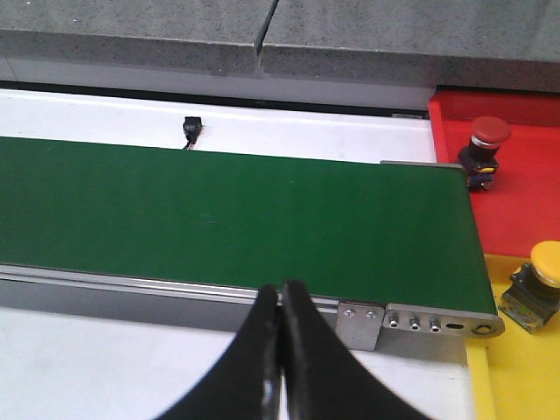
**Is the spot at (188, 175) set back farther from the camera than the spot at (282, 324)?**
yes

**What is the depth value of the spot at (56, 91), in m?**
0.631 meters

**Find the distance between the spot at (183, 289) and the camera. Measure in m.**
0.326 meters

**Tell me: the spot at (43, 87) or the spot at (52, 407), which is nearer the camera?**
the spot at (52, 407)

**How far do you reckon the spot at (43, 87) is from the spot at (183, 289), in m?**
0.469 meters

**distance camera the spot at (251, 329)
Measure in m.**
0.087 meters

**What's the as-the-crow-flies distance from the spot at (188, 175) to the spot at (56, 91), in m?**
0.358 meters

